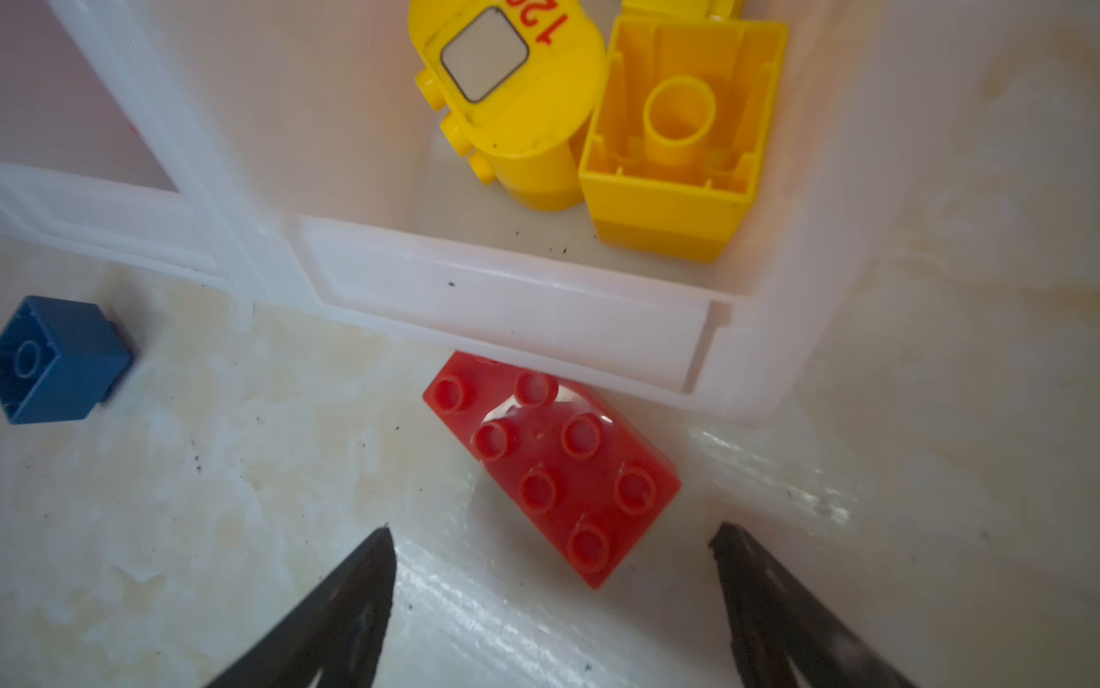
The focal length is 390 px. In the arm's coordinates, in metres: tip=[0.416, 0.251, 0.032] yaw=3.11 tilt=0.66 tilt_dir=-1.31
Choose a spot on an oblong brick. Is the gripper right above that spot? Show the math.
Oblong brick: pixel (550, 465)
Going straight down, the gripper lands at: (553, 554)
Gap right in the image ~ 0.000 m
Gap up in the image ~ 0.020 m
Image right, in the arm's axes = (cos(yaw), sin(yaw)) = (cos(3.11), sin(3.11)) = (-1.000, 0.032)
Image up, in the arm's axes = (-sin(yaw), cos(yaw)) = (-0.032, -1.000)
Move = gap right * image right + gap up * image up = 0.000 * (-1.000, 0.032) + 0.020 * (-0.032, -1.000) = (-0.001, -0.020) m
Goal = tip + move = (0.416, 0.251) + (-0.001, -0.020) = (0.415, 0.231) m
Distance to move = sqrt((-0.001)**2 + (-0.020)**2) = 0.02002 m
Lined up (within 0.02 m)? 0.02002 >= 0.02, so no
